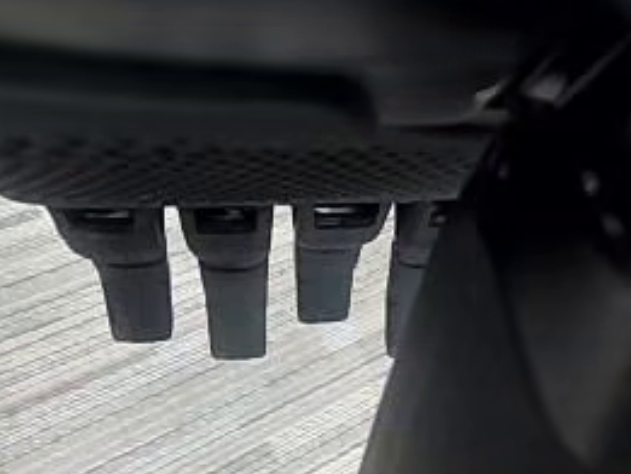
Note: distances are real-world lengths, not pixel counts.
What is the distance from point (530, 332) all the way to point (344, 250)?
8.0 centimetres

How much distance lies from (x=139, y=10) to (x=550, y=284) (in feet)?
0.120

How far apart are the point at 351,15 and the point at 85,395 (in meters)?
0.568

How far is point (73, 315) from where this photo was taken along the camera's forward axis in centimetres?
59.3

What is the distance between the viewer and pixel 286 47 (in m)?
0.056

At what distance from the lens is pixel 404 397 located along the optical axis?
2.78 inches

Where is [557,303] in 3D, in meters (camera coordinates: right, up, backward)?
(0.018, -0.005, -0.055)

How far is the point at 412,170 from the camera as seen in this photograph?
0.081 meters

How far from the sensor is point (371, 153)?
7.5cm

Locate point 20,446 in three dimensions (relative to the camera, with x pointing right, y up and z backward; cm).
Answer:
(-22.2, -15.8, -54.6)

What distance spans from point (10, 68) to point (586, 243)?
46 mm

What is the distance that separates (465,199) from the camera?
68 millimetres

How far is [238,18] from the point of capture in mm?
54

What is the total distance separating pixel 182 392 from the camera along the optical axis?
593mm

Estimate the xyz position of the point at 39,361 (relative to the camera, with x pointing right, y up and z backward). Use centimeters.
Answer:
(-21.6, -9.9, -57.3)

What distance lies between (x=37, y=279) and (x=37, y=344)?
0.177 feet

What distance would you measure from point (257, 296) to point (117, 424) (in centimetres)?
45.0

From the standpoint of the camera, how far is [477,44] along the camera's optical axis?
0.057 metres
